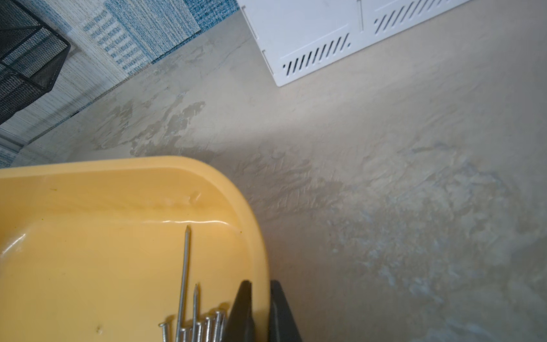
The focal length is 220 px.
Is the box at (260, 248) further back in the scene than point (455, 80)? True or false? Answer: False.
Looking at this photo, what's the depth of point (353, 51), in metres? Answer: It's roughly 0.199 meters from the lens.
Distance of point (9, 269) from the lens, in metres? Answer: I'd estimate 0.162 meters.
